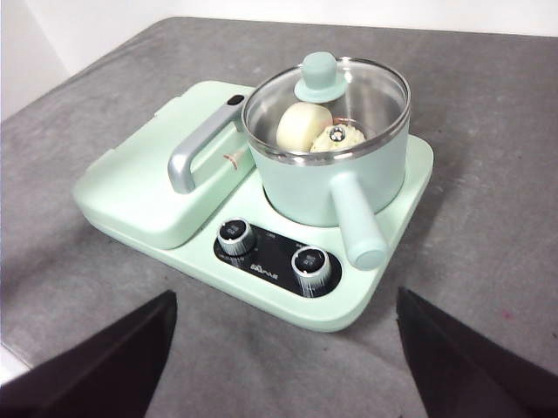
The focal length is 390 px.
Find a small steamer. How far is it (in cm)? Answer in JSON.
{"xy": [336, 178], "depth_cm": 33.2}
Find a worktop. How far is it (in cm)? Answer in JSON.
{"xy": [488, 174], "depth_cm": 46.2}
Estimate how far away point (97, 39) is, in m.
1.273
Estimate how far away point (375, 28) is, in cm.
77.3
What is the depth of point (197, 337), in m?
0.388
